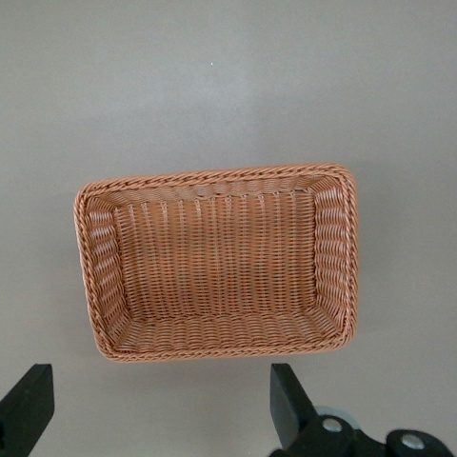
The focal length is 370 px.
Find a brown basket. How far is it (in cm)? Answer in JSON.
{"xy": [224, 262], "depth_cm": 50.9}
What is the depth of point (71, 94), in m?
0.48
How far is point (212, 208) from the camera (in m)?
0.50
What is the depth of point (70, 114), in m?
0.48
